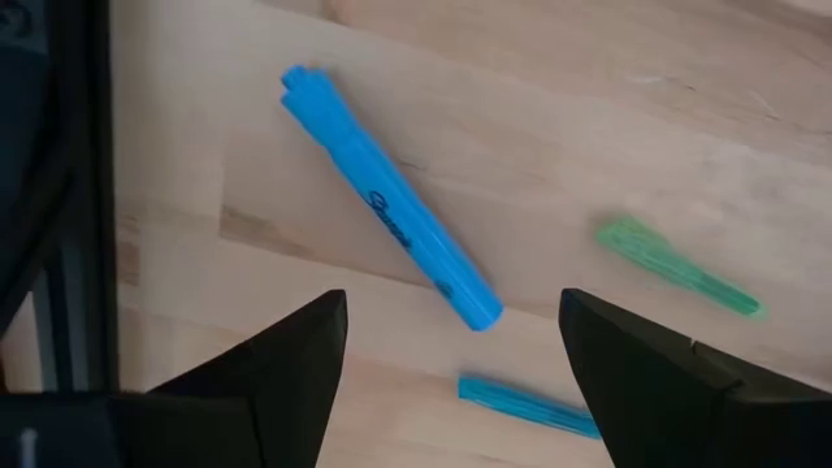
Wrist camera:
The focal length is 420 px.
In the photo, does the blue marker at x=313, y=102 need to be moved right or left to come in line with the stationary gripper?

right

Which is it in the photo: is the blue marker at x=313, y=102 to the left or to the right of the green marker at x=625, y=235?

left

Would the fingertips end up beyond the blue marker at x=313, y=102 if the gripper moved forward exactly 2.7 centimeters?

no

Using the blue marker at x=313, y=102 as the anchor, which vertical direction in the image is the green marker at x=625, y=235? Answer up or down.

down

